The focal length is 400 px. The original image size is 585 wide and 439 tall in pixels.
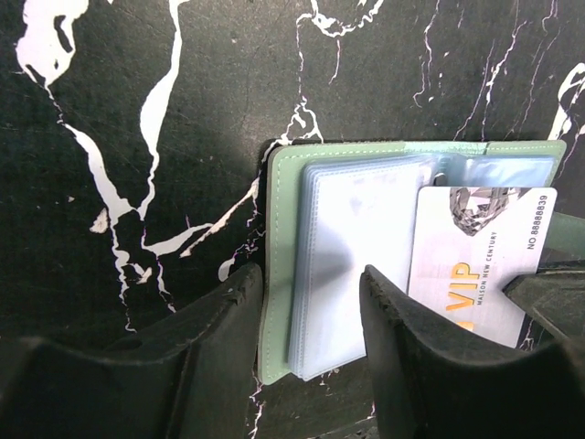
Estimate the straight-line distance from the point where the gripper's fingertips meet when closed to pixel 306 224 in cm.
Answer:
2.0

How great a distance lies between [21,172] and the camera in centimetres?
10.5

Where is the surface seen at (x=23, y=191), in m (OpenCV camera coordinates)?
(-0.071, -0.007, 0.107)

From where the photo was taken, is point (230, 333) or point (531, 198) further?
point (531, 198)

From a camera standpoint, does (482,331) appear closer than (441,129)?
No

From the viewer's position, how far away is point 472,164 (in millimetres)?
162

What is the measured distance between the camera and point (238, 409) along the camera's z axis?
103mm

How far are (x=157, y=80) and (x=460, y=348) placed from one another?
9.9 cm

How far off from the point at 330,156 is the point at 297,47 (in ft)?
0.12

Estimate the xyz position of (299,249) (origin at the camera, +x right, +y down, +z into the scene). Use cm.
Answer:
(0.3, 1.1, 14.5)

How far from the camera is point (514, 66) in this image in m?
0.16

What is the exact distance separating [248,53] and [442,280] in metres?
0.13

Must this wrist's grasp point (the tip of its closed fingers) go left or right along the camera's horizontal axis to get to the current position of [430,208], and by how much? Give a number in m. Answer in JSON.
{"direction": "right", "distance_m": 0.050}

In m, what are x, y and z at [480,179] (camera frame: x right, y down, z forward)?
(0.082, -0.017, 0.167)

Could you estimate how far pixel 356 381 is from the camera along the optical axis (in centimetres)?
21.3

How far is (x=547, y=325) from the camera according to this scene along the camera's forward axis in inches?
6.54

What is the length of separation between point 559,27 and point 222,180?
16.2 centimetres

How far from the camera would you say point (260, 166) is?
134 mm

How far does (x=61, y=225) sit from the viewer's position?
11.5cm

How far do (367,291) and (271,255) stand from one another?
4.1 cm

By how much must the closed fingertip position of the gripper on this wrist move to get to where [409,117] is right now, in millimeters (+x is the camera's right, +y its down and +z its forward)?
(39, -59, 2)

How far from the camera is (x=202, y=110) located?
118 mm

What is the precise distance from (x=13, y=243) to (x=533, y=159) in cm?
20.5

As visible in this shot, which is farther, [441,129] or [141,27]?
[441,129]

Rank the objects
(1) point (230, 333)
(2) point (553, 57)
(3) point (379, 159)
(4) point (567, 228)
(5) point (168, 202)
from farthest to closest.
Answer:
(4) point (567, 228)
(2) point (553, 57)
(3) point (379, 159)
(5) point (168, 202)
(1) point (230, 333)

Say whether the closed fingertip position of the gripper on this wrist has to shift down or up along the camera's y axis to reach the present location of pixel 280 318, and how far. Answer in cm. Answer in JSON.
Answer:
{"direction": "down", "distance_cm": 2.0}

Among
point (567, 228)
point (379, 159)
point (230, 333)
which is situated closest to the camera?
point (230, 333)
